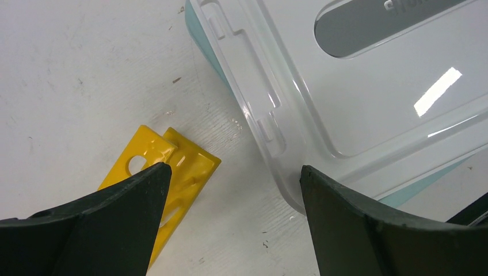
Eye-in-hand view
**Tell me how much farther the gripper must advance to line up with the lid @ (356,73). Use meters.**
around 0.051 m

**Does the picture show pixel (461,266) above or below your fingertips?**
below

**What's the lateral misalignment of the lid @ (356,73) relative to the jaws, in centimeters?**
7.6 cm right

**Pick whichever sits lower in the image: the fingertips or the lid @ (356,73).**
the fingertips

